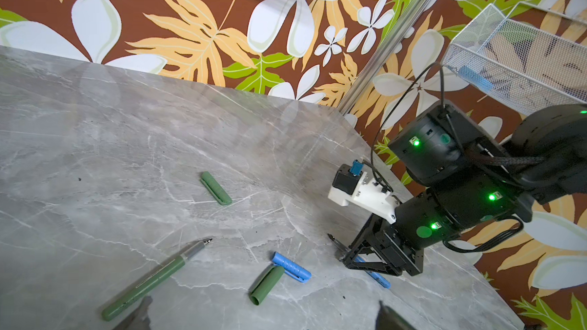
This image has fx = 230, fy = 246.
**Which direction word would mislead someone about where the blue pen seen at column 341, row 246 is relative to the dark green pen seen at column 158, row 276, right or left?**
Left.

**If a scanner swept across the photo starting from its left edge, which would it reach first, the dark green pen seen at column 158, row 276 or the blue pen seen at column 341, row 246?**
The dark green pen.

